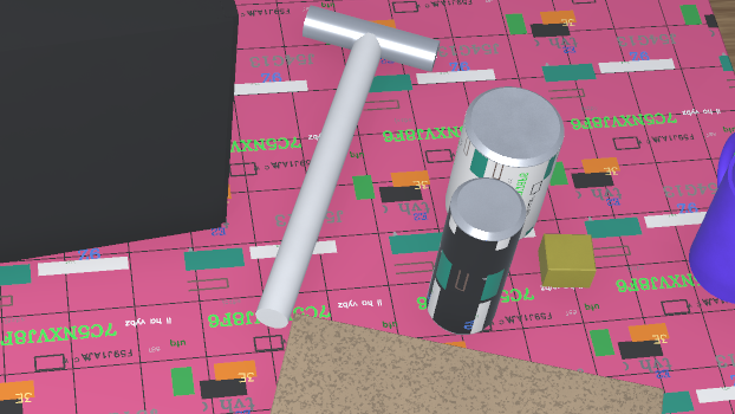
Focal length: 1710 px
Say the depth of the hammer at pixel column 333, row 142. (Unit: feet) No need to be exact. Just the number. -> 4
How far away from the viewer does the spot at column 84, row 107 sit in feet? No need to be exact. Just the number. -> 4
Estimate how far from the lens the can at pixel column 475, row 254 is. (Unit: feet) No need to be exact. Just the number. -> 4
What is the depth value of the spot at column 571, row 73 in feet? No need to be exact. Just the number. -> 5
